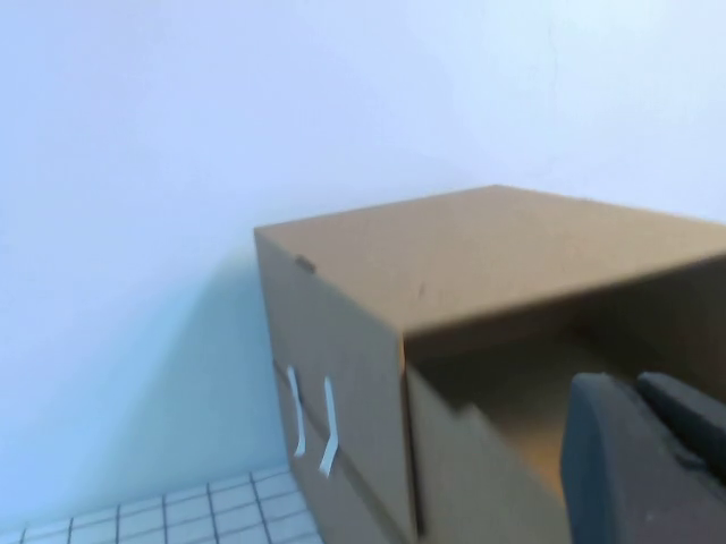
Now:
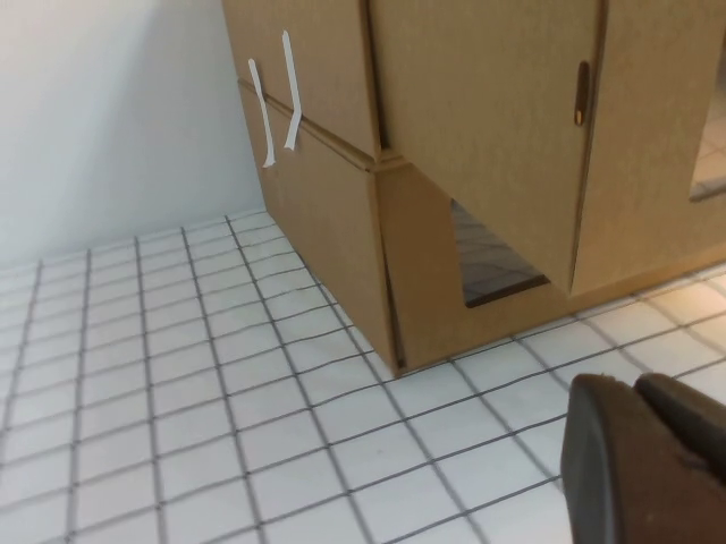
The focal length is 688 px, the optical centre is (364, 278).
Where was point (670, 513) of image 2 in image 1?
on the gripper
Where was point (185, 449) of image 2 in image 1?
out of view
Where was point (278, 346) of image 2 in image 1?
out of view
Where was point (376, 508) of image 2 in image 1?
out of view
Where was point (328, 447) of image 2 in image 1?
out of view
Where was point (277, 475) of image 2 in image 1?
out of view
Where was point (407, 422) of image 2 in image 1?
out of view
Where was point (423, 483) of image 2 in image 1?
out of view
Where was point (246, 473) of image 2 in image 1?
out of view
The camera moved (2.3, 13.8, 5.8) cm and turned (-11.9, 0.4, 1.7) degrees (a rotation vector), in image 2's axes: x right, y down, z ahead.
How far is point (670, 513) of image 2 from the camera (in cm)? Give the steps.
Match in image 1: it moves with the camera, so can't triangulate
Depth: about 7.4 cm
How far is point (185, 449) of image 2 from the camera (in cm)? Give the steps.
Match in image 1: out of view, so can't triangulate
Depth: about 44.4 cm
